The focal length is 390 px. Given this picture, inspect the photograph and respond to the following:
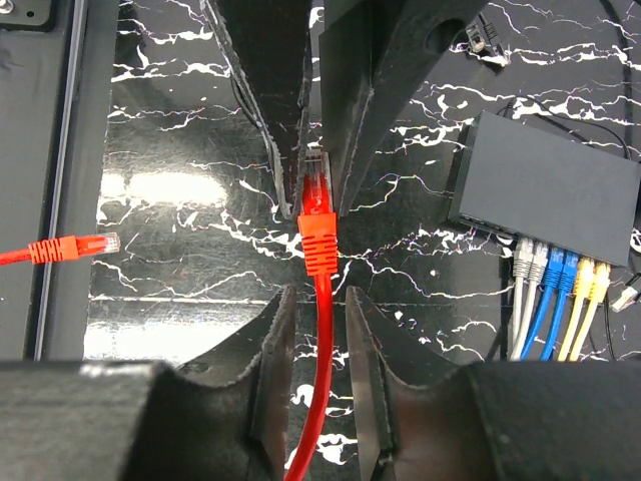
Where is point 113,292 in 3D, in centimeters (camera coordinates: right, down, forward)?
(-17.3, 3.9, 32.0)

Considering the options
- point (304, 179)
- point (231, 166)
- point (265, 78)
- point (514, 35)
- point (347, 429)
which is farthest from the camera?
point (514, 35)

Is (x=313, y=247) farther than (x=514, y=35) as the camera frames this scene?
No

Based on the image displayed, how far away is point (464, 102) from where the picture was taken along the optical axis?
37.8 cm

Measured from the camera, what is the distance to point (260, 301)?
0.330 metres

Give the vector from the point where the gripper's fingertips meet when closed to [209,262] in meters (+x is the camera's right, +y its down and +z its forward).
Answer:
(-0.095, -0.005, 0.182)

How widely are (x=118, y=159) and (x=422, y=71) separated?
0.319 meters

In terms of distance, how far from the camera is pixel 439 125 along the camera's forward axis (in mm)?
371

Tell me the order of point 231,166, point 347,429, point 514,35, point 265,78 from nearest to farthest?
point 265,78 → point 347,429 → point 231,166 → point 514,35

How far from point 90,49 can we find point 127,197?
146mm

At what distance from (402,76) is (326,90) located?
0.143 feet

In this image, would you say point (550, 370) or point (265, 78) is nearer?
point (550, 370)

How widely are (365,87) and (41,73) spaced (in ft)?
1.228

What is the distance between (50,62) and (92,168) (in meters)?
0.106

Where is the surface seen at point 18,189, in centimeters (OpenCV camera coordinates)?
(-25.6, -4.6, 32.4)

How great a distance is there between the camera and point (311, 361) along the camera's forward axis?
326mm

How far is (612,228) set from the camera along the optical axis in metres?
0.344

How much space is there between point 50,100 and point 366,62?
14.21 inches

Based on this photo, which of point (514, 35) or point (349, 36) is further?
point (514, 35)

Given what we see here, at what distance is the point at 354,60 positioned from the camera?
98 mm

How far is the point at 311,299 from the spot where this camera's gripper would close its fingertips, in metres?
0.187

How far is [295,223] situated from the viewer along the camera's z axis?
0.343m

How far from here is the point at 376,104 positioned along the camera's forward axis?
100 mm

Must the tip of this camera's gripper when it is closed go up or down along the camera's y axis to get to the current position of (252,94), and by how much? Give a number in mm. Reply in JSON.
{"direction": "up", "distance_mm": 54}

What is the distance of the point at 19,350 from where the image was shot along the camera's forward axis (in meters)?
0.305

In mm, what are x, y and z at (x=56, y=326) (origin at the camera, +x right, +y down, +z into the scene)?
(-217, 66, 314)

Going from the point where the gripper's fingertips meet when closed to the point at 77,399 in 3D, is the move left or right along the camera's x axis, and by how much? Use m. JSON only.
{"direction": "left", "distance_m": 0.019}
